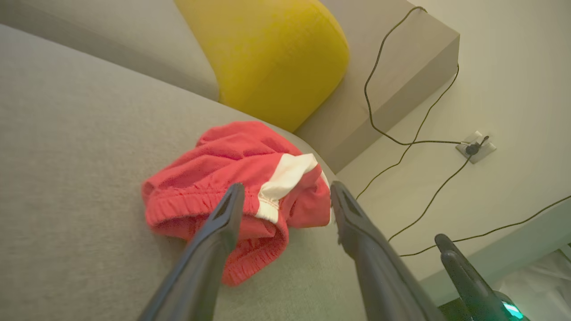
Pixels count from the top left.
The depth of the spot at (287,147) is twenty-three centimetres.
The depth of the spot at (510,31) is sixty-eight centimetres.
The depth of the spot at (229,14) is seventy centimetres.
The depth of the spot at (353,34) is seventy-seven centimetres.
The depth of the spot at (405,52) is sixty-seven centimetres.
